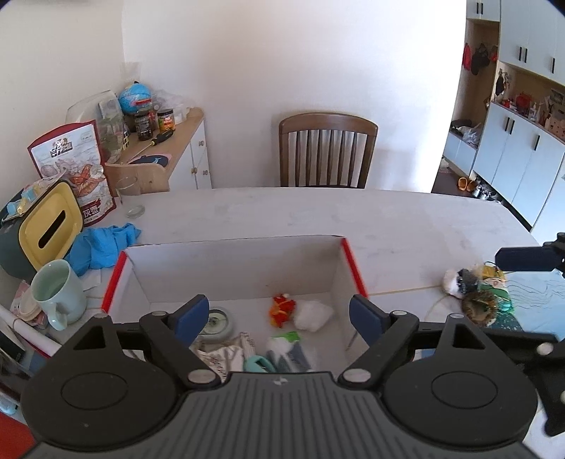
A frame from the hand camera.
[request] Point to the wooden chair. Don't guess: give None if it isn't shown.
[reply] 327,155
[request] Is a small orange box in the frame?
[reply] No.
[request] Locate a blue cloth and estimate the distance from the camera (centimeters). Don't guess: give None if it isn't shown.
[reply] 102,244, 39.5 centimetres
